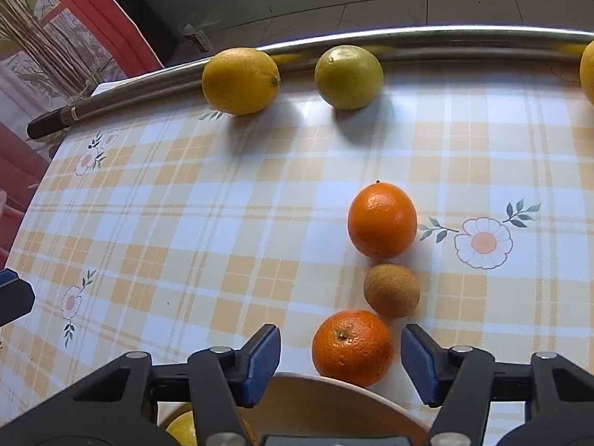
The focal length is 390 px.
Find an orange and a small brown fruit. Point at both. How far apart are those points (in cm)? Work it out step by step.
Orange: pixel (352, 349), depth ~ 16.1 cm
Small brown fruit: pixel (389, 287), depth ~ 17.5 cm
Difference across the image ~ 3.1 cm
Depth difference = 17.5 - 16.1 = 1.4 cm
Straight-line distance = sqrt(difference across the image**2 + depth difference**2) = sqrt(3.1**2 + 1.4**2) = 3.4 cm
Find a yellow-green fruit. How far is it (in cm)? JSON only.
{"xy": [346, 73], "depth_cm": 23.5}
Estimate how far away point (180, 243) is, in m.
0.26
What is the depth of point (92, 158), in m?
0.36
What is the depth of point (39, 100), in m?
0.59
